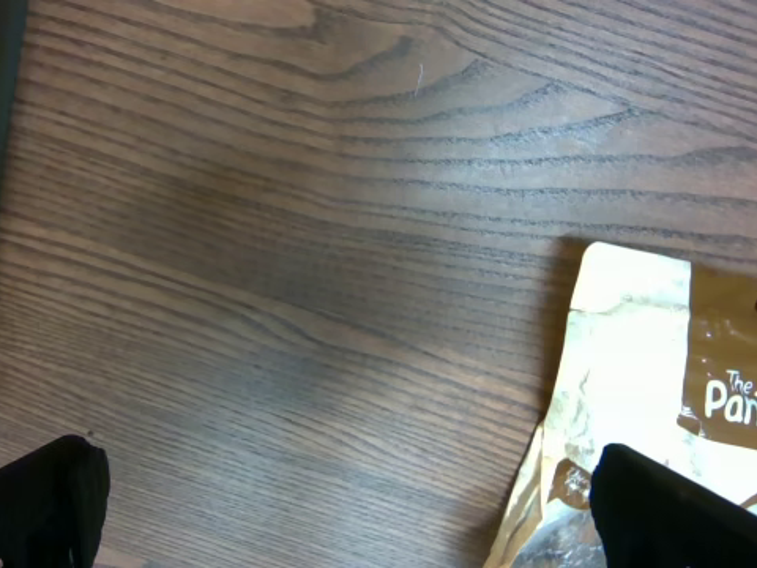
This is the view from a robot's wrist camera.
how much do we shift the wrist sideways to center the fingers on the Pantree pouch seen at (701, 371)
Answer in a sentence.
It comes to 13.5 cm right.
What's the remaining forward stroke to the Pantree pouch seen at (701, 371)? Tell me briefly.
Close to 8.7 cm.
